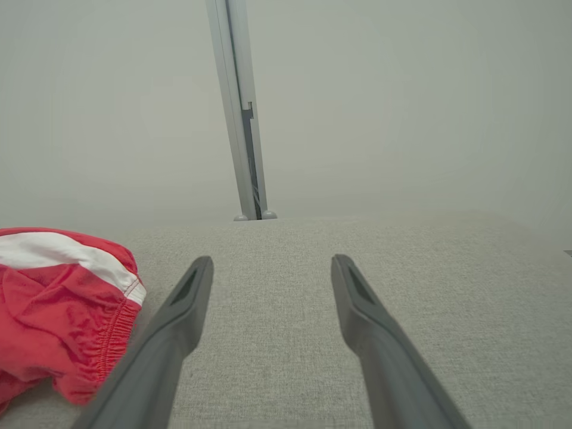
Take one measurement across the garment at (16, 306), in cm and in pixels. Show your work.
Actual size ≈ 12.2 cm
Opposite edges: (16, 229), (16, 395)
Apparent size = 395 − 229 = 166 px
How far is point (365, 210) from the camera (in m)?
0.74
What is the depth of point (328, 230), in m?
0.40
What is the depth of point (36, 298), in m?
0.20
